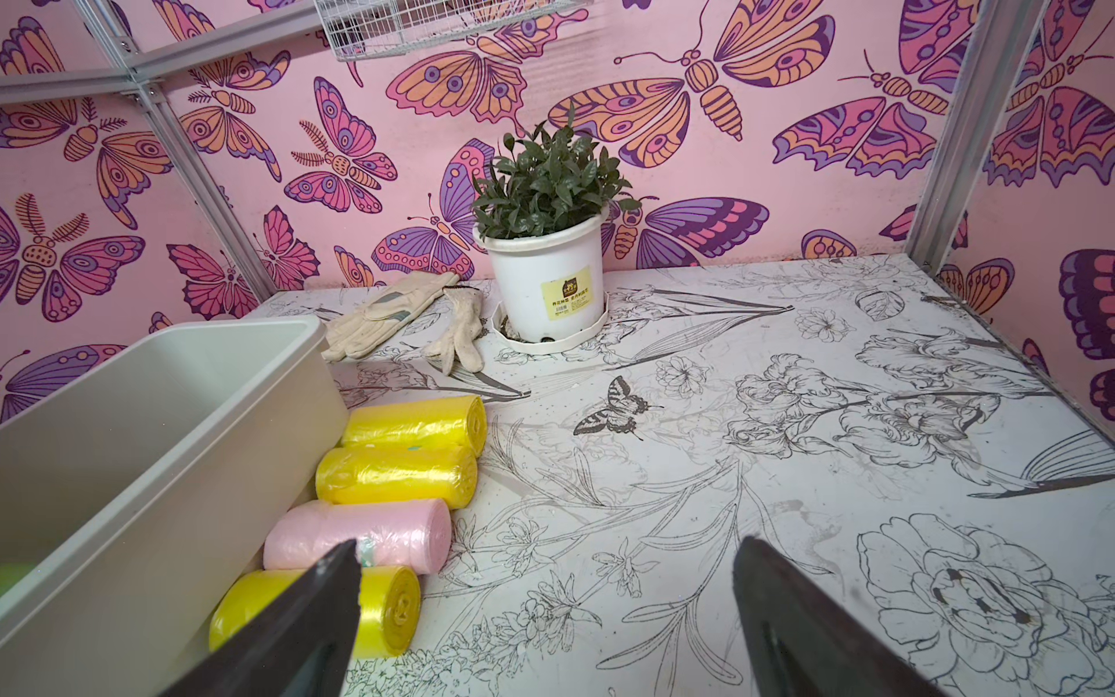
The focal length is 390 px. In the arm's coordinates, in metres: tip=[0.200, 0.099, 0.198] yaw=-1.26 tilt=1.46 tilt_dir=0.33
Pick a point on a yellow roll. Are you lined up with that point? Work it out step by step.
Yellow roll: at (392, 473)
Going straight down, the gripper lands: below the picture
Error right in the picture ≈ -0.162 m
Error up in the picture ≈ 0.166 m
Picture right, in the arm's axes = (cos(yaw), sin(yaw)) = (cos(-1.26), sin(-1.26)) = (0.306, -0.952)
Picture up, in the arm's axes = (-sin(yaw), cos(yaw)) = (0.952, 0.306)
Move = error right × picture right + error up × picture up = -0.162 × (0.306, -0.952) + 0.166 × (0.952, 0.306) = (0.108, 0.205) m
Goal = tip + move = (0.200, 0.099) + (0.108, 0.205) = (0.308, 0.304) m
Length of the move = √(0.108² + 0.205²) = 0.232 m
Lined up (within 0.02 m)? 0.232 ≥ 0.02, so no
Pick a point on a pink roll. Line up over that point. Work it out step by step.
Pink roll: at (400, 533)
Going straight down, the gripper lands: below the picture
Error right in the picture ≈ -0.138 m
Error up in the picture ≈ 0.115 m
Picture right, in the arm's axes = (cos(yaw), sin(yaw)) = (cos(-1.26), sin(-1.26)) = (0.306, -0.952)
Picture up, in the arm's axes = (-sin(yaw), cos(yaw)) = (0.952, 0.306)
Move = error right × picture right + error up × picture up = -0.138 × (0.306, -0.952) + 0.115 × (0.952, 0.306) = (0.067, 0.167) m
Goal = tip + move = (0.200, 0.099) + (0.067, 0.167) = (0.267, 0.266) m
Length of the move = √(0.067² + 0.167²) = 0.180 m
Lined up before moving (within 0.02 m)? 0.180 ≥ 0.02, so no
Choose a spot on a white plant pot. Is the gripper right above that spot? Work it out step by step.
White plant pot: at (547, 269)
Going straight down, the gripper lands: below the picture
Error right in the picture ≈ -0.019 m
Error up in the picture ≈ 0.360 m
Picture right, in the arm's axes = (cos(yaw), sin(yaw)) = (cos(-1.26), sin(-1.26)) = (0.306, -0.952)
Picture up, in the arm's axes = (-sin(yaw), cos(yaw)) = (0.952, 0.306)
Move = error right × picture right + error up × picture up = -0.019 × (0.306, -0.952) + 0.360 × (0.952, 0.306) = (0.337, 0.128) m
Goal = tip + move = (0.200, 0.099) + (0.337, 0.128) = (0.537, 0.227) m
Length of the move = √(0.337² + 0.128²) = 0.360 m
Lined up (within 0.02 m)? 0.360 ≥ 0.02, so no
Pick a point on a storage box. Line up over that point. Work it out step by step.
Storage box: at (157, 466)
Going straight down, the gripper lands: below the picture
Error right in the picture ≈ -0.245 m
Error up in the picture ≈ 0.103 m
Picture right, in the arm's axes = (cos(yaw), sin(yaw)) = (cos(-1.26), sin(-1.26)) = (0.306, -0.952)
Picture up, in the arm's axes = (-sin(yaw), cos(yaw)) = (0.952, 0.306)
Move = error right × picture right + error up × picture up = -0.245 × (0.306, -0.952) + 0.103 × (0.952, 0.306) = (0.023, 0.265) m
Goal = tip + move = (0.200, 0.099) + (0.023, 0.265) = (0.223, 0.364) m
Length of the move = √(0.023² + 0.265²) = 0.266 m
Lined up before moving (within 0.02 m)? 0.266 ≥ 0.02, so no
